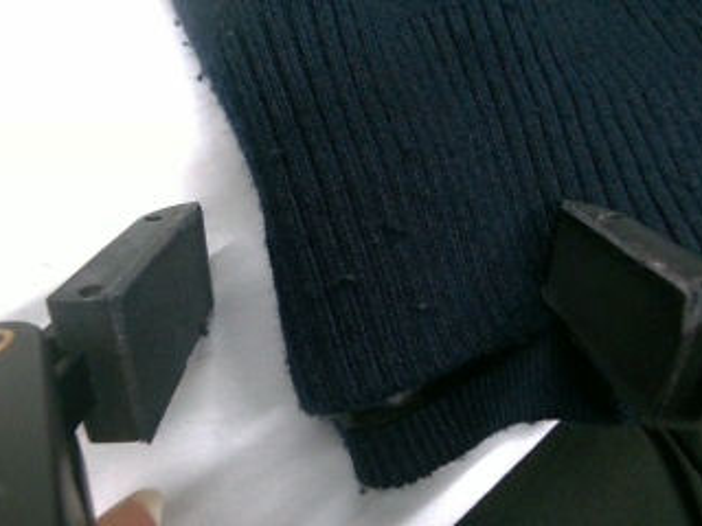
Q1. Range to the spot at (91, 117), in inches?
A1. roughly 4.2 in

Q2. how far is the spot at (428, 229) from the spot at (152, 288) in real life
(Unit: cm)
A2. roughly 5.6 cm

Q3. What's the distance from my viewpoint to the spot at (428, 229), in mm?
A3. roughly 103 mm

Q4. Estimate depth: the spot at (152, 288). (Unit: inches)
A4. roughly 3.1 in

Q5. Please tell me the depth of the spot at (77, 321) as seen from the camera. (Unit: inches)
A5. roughly 2.7 in

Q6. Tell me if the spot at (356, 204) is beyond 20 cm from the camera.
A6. no

